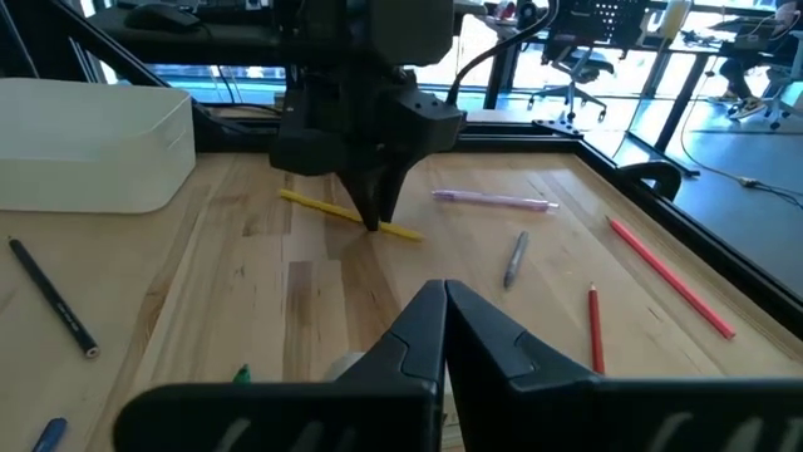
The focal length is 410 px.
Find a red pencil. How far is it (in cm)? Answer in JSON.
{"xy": [725, 330], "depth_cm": 32.7}
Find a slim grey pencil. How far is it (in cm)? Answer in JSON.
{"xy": [515, 264], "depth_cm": 37.2}
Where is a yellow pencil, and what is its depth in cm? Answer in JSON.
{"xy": [333, 209], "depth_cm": 41.9}
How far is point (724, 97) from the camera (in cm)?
343.8
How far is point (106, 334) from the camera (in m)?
0.27
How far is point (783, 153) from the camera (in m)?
3.15
